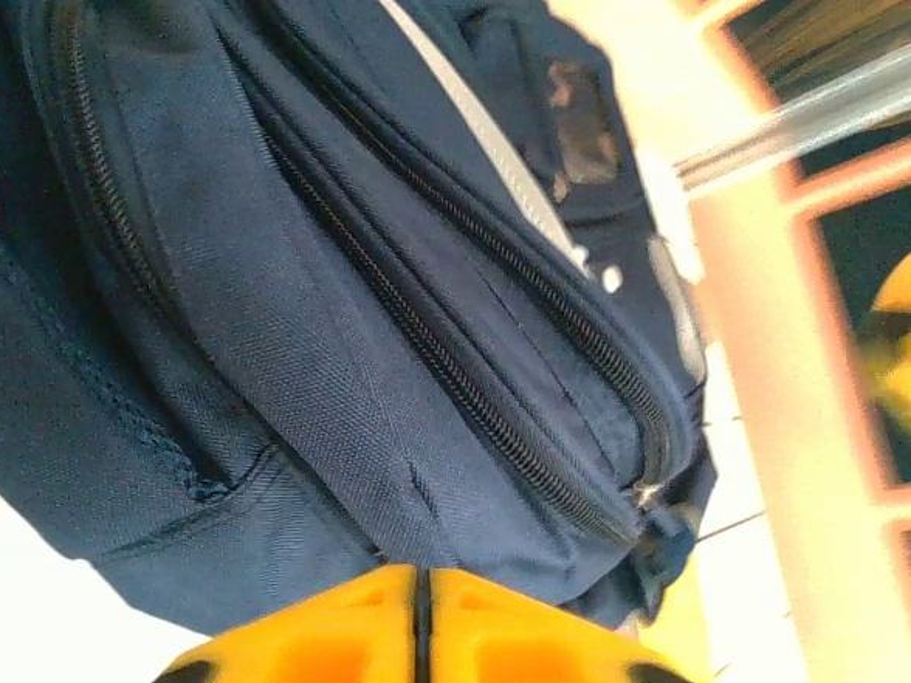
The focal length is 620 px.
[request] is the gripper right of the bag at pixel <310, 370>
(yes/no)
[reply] yes
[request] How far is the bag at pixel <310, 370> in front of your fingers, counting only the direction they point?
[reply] roughly 4.3 centimeters
